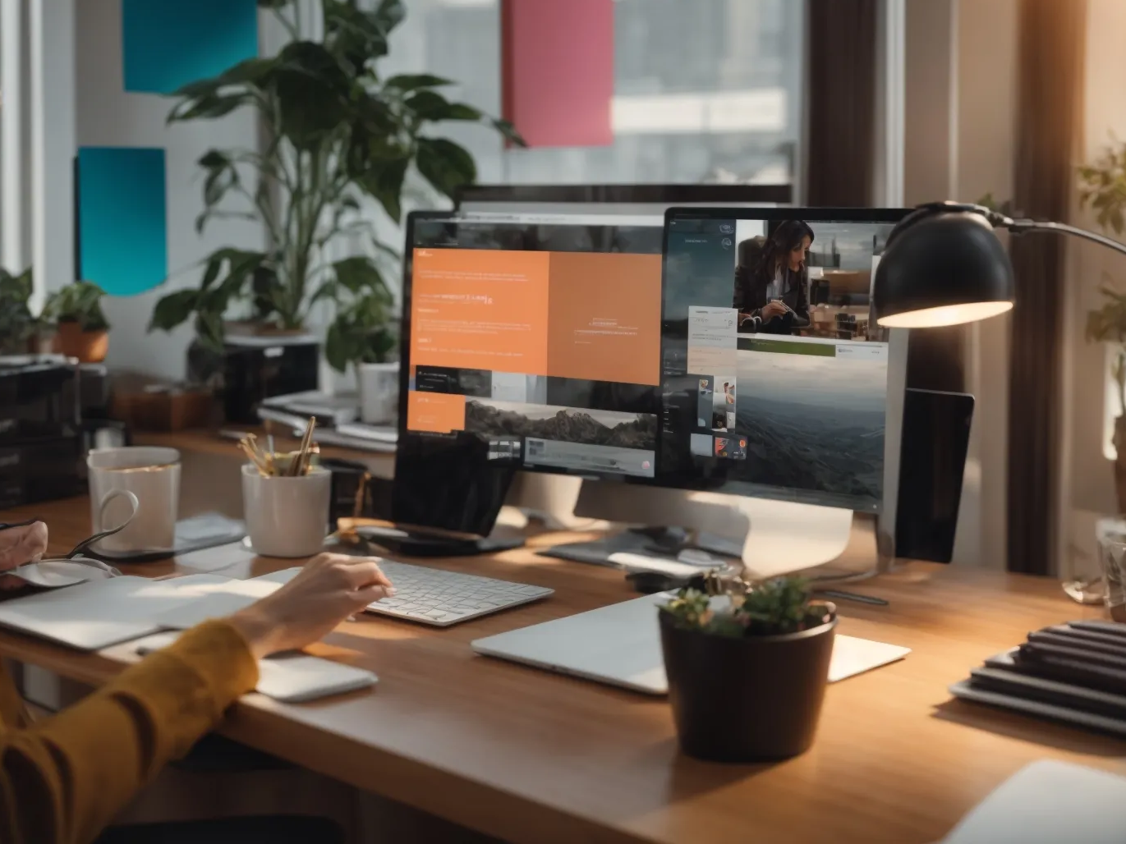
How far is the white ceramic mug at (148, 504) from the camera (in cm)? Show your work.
Endpoints: (134, 446), (134, 555)
Actual size ≈ 13.0 cm
Apparent size = 555 - 446 = 109 px
Focal length ≈ 1510 px
Depth = focal length × actual size / apparent size = 1510 × 13.0 / 109 = 180.1 cm
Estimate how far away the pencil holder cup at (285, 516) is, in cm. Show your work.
Endpoints: (312, 466), (311, 555)
Actual size ≈ 10.6 cm
Apparent size = √((312 - 311)² + (555 - 466)²) = 89 px
Depth = focal length × actual size / apparent size = 1510 × 10.6 / 89 = 179.8 cm
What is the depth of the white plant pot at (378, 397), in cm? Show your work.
Endpoints: (378, 362), (378, 424)
Actual size ≈ 9.6 cm
Apparent size = 424 - 362 = 62 px
Depth = focal length × actual size / apparent size = 1510 × 9.6 / 62 = 233.8 cm
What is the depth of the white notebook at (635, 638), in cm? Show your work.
Endpoints: (471, 646), (908, 651)
Actual size ≈ 39.5 cm
Apparent size = √((908 - 471)² + (651 - 646)²) = 437 px
Depth = focal length × actual size / apparent size = 1510 × 39.5 / 437 = 136.5 cm
